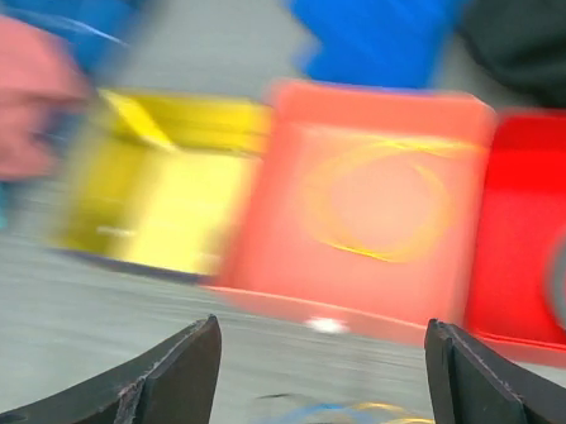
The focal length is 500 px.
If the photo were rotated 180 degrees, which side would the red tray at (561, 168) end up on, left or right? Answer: left
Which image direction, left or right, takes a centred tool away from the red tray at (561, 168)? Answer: left
